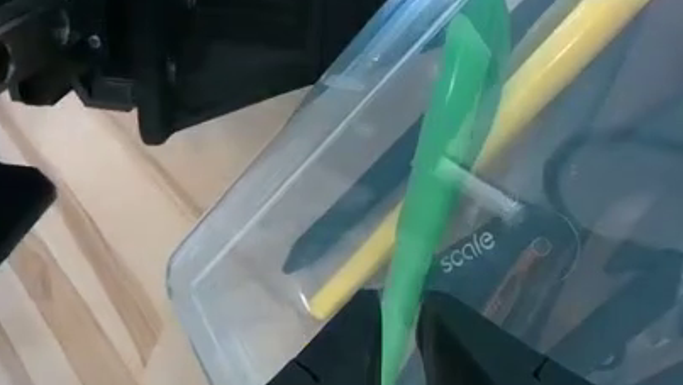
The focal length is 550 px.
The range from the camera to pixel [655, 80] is thirteen centimetres.
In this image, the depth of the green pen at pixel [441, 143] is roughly fifteen centimetres.
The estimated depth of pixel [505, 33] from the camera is fifteen centimetres.
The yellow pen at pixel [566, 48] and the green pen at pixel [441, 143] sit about four centimetres from each other.
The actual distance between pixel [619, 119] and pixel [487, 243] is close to five centimetres.
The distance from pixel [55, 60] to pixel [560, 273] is thirteen centimetres.
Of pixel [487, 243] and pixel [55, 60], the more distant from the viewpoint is pixel [487, 243].
